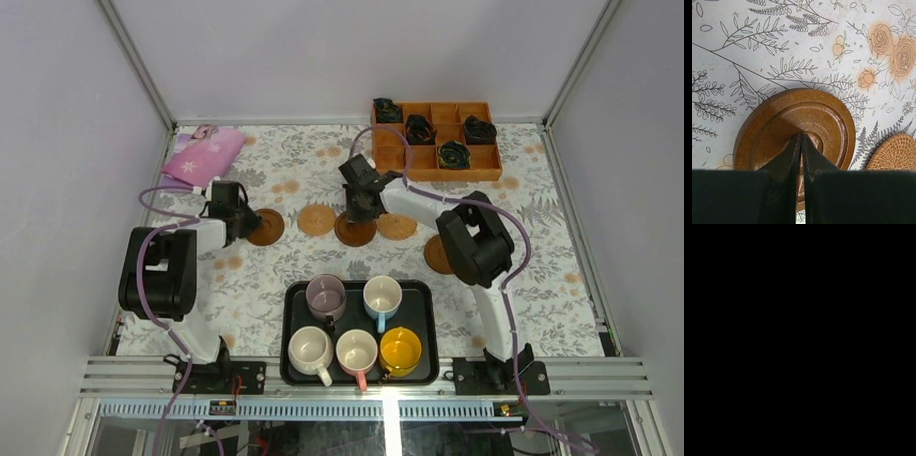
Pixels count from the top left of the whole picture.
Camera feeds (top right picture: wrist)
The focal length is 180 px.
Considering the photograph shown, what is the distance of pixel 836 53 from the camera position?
5.97 inches

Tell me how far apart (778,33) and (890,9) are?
113 millimetres

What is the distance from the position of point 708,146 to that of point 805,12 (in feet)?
0.379

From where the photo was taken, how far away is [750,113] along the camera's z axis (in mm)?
130

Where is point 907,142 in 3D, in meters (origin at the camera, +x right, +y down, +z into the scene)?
(0.129, 0.038, 0.223)

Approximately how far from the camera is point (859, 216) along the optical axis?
29 mm

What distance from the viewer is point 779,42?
0.418 ft

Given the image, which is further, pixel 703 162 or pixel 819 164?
pixel 703 162

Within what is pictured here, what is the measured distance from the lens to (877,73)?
179mm

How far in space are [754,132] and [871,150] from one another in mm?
139

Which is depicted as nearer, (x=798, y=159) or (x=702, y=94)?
(x=798, y=159)

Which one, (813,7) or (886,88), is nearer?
(813,7)

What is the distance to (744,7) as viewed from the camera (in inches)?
4.42

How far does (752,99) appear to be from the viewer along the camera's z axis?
0.129m

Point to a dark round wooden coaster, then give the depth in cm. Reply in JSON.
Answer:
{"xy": [795, 123], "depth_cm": 13.8}

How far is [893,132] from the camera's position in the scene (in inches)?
8.55

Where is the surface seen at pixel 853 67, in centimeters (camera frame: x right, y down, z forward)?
(4.5, -4.0, 16.4)

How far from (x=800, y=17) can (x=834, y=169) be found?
0.107 meters
